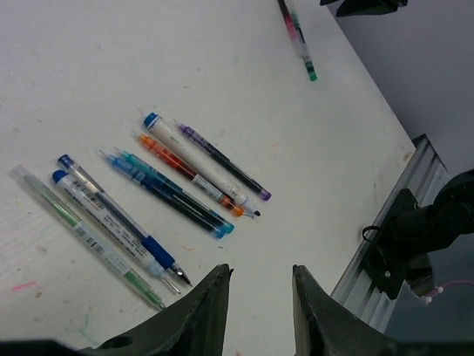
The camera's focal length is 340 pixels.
By how much, and which way, is the pink-and-green pen at 298,44 off to the side of the gripper, in cm? Leave out the unit. Count right as positive.
Answer:
3.2
how far ahead along the gripper direction is the pink-and-green pen at 298,44
Measure in cm. Leave out the unit.
Answer:
43.7
